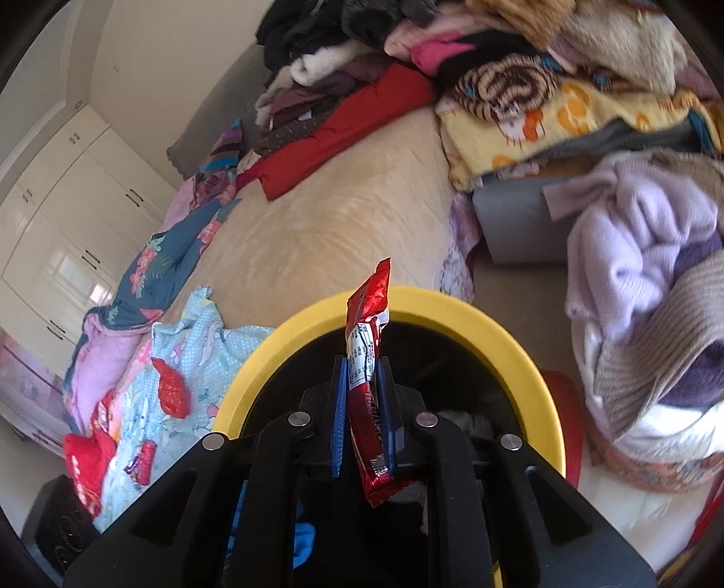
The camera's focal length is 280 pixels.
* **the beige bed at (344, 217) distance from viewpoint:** 0.40 m
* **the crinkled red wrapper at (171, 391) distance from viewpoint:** 0.32 m
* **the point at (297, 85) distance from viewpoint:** 0.60 m
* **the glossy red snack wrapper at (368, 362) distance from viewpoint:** 0.11 m
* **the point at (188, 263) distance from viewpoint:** 0.89 m
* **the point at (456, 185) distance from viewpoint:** 0.57 m
